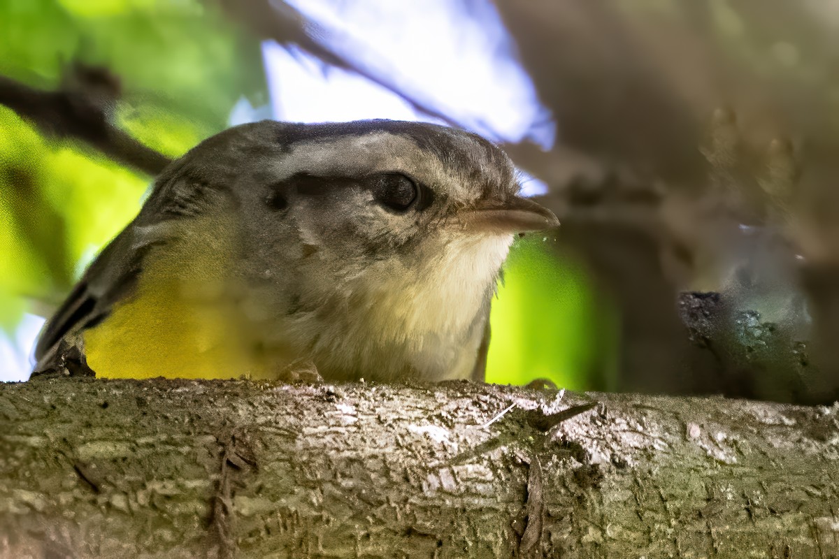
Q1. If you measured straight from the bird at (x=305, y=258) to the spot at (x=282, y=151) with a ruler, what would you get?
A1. 1.5 cm

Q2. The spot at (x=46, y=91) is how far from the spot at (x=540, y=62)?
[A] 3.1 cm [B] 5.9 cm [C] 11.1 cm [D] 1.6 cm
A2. B

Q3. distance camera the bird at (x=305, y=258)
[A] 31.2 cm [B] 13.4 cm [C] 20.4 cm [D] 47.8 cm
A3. B

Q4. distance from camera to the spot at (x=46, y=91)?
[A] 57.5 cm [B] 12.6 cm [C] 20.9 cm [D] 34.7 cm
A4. B

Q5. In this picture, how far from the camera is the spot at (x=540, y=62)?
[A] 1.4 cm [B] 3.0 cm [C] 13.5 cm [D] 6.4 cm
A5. C

